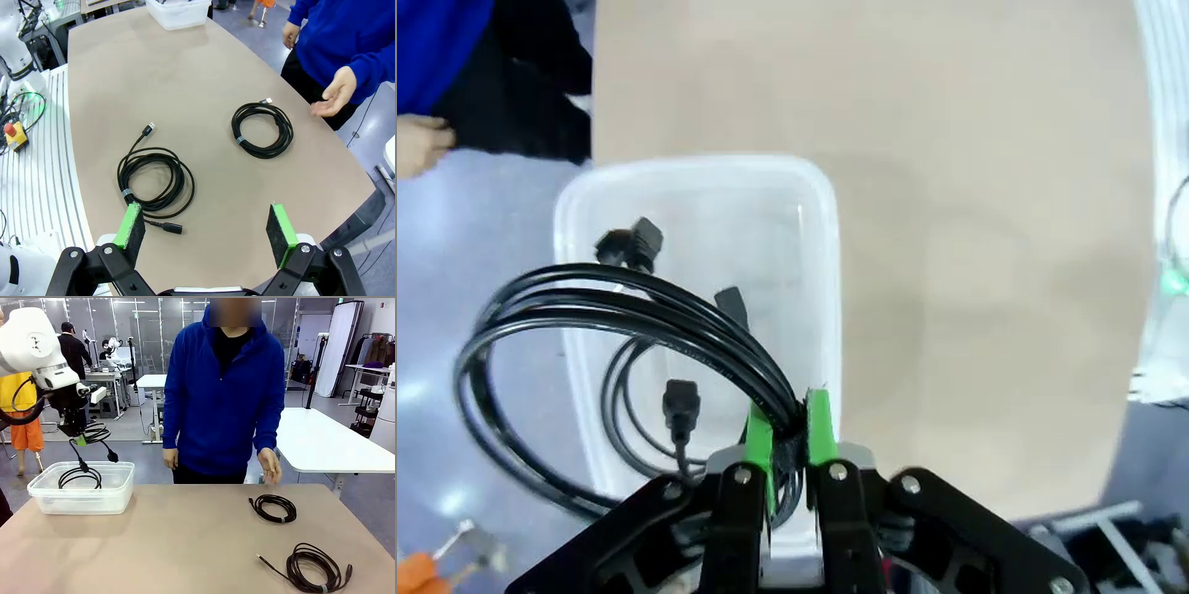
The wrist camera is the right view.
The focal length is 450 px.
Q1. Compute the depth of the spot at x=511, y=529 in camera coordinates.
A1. Approx. 171 centimetres.

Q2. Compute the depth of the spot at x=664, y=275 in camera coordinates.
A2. Approx. 42 centimetres.

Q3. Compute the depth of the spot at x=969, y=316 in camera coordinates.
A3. Approx. 42 centimetres.

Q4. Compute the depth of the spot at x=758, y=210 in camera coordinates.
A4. Approx. 40 centimetres.

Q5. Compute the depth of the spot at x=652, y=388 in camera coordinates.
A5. Approx. 43 centimetres.

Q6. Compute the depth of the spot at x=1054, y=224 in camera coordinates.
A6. Approx. 39 centimetres.

